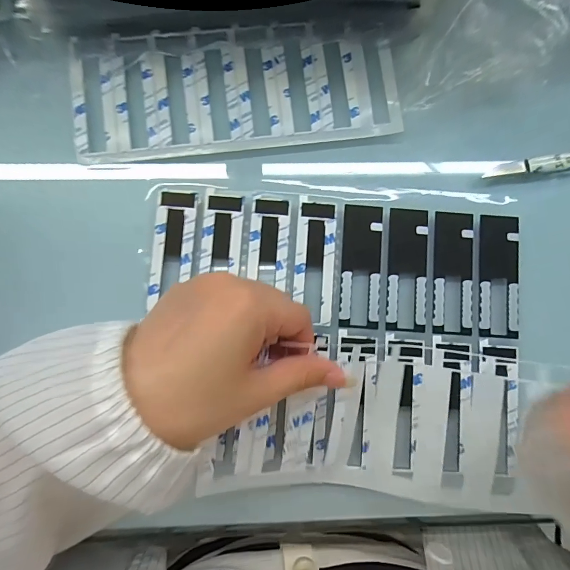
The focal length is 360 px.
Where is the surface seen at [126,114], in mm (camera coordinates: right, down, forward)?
(-112, -121, 255)

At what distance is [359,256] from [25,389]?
201mm

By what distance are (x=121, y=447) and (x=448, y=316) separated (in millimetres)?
213

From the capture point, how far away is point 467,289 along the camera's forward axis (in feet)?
0.831

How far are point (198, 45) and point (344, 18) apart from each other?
111 mm

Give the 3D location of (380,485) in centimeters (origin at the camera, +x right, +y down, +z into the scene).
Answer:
(6.2, 13.0, 23.3)

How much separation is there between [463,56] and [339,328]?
21.2 cm

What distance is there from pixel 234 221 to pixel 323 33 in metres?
0.158

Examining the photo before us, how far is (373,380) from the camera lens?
0.244 metres

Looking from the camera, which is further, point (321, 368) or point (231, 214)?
point (231, 214)

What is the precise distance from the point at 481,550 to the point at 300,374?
0.191 m

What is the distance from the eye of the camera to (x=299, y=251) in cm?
25.2

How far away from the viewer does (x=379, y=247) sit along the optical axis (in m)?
0.254

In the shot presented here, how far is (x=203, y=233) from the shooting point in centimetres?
25.0

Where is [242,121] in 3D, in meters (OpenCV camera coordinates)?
(-0.031, -0.117, 0.259)

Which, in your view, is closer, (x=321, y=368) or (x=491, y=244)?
(x=321, y=368)

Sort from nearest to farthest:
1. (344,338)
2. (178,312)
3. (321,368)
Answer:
(178,312) < (321,368) < (344,338)

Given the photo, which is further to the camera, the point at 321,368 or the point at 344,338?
the point at 344,338

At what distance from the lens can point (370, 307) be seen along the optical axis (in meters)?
0.250

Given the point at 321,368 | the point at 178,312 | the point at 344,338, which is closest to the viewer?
the point at 178,312

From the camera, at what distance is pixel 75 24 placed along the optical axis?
25.5cm

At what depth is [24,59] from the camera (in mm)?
250

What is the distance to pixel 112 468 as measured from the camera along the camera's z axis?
13.8cm
